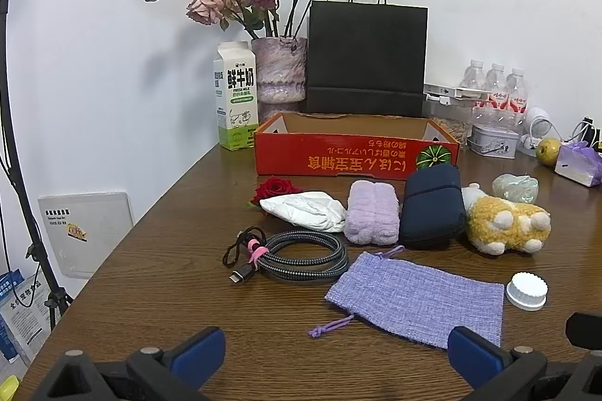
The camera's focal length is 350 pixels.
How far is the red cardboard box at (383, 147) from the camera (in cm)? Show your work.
Physical size ≈ 32.2 cm
Opposite edges: (254, 142), (458, 150)
Size in pixels = √((458 - 254)² + (150 - 142)²) = 204 px
Distance from the camera = focal length · physical size / size in pixels = 350 · 32.2 / 204 = 55.2 cm
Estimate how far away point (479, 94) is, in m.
0.689
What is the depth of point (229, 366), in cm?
22.2
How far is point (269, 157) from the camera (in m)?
0.538
